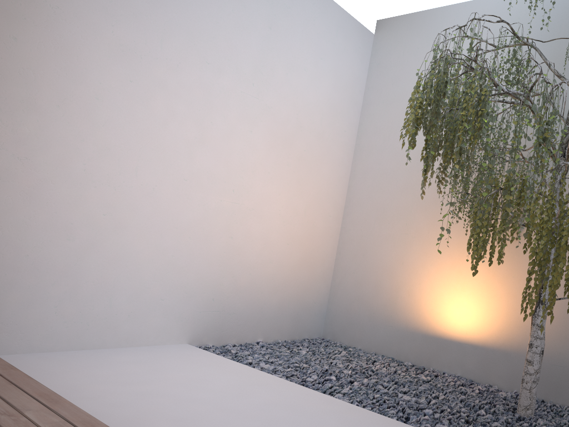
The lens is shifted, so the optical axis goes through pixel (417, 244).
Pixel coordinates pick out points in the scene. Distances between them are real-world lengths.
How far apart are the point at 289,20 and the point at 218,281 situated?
2.28 metres

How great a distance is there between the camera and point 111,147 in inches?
117

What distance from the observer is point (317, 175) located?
4.49 metres

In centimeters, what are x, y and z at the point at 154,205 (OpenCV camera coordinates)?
(-182, -27, 324)

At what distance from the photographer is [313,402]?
2603 mm

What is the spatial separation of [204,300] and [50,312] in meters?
1.00

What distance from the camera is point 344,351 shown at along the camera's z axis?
13.9 feet

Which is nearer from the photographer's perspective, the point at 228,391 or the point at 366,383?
the point at 228,391

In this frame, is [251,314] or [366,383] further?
[251,314]

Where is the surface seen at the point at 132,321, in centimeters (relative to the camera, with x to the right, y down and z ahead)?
(-193, 52, 320)

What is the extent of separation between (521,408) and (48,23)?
366 cm

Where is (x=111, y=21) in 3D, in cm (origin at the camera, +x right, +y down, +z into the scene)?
(-191, -138, 290)

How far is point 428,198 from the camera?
4.33 meters

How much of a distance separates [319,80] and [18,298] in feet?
9.35

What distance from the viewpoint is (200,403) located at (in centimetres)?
233

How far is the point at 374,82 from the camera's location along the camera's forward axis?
4869 mm

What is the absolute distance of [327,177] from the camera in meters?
4.61

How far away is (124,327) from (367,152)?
8.70 feet

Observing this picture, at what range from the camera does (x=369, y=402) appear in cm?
280

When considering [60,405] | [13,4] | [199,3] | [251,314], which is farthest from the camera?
[251,314]

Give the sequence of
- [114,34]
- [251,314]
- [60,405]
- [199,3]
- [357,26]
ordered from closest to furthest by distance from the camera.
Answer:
[60,405]
[114,34]
[199,3]
[251,314]
[357,26]

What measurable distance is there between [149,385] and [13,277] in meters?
1.04

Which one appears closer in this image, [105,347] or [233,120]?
[105,347]
